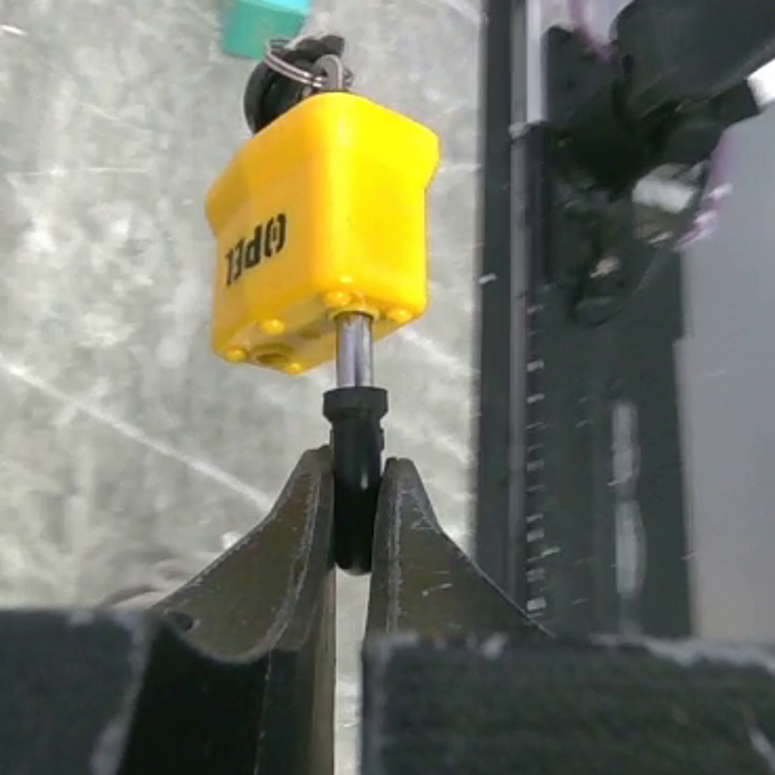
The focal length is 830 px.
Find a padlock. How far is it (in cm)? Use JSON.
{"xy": [322, 227], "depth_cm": 13.0}
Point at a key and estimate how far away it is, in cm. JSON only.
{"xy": [297, 70], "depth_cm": 16.3}
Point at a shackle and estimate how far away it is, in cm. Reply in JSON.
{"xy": [355, 391], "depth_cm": 13.0}
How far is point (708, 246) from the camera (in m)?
0.595
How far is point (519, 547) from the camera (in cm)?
47.8
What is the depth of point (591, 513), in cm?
49.7
